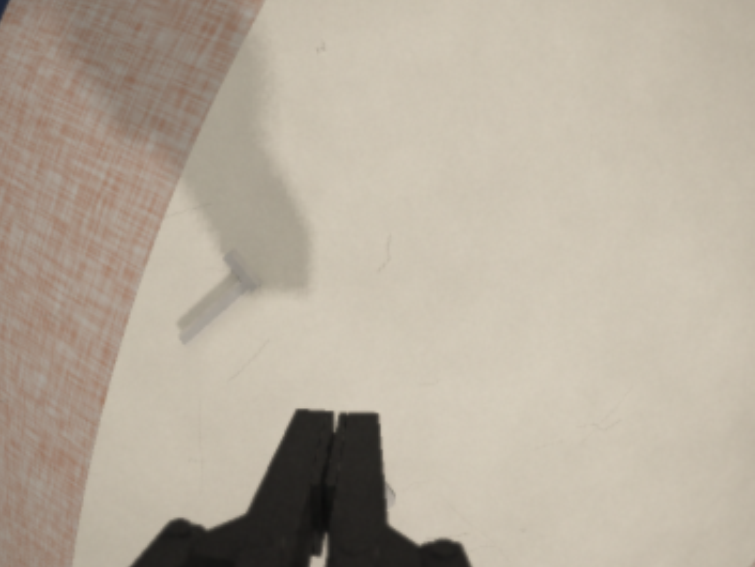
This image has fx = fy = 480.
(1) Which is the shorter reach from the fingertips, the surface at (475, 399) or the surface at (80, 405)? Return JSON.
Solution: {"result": "surface at (475, 399)"}
